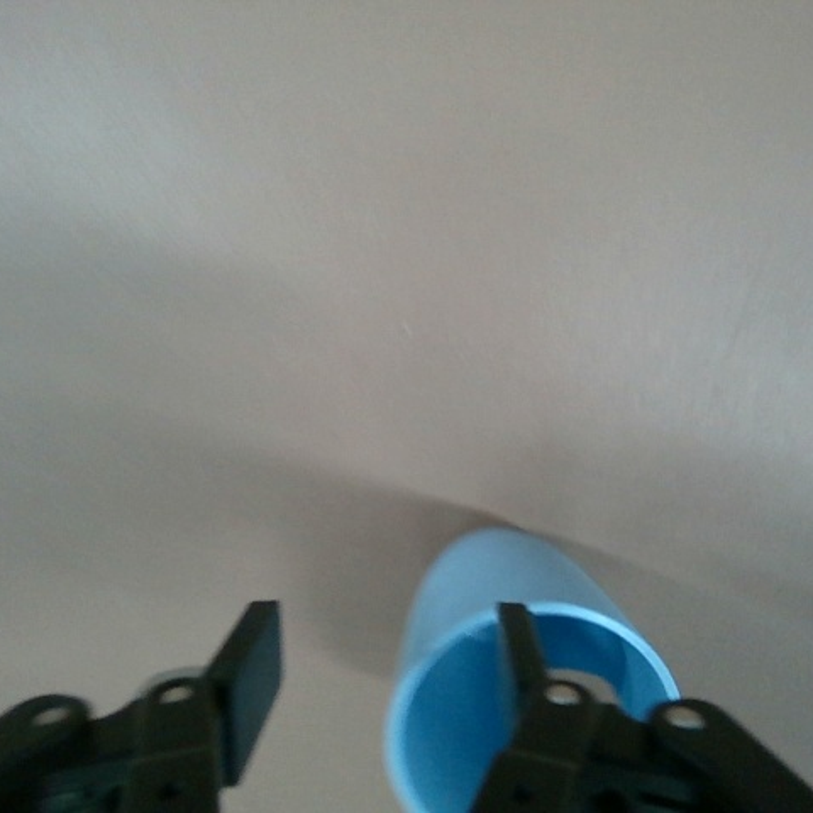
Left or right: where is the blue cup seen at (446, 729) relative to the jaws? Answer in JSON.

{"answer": "right"}

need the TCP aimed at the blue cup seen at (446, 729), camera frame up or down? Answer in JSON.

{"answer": "down"}

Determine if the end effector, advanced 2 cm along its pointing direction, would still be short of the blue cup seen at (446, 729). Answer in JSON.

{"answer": true}

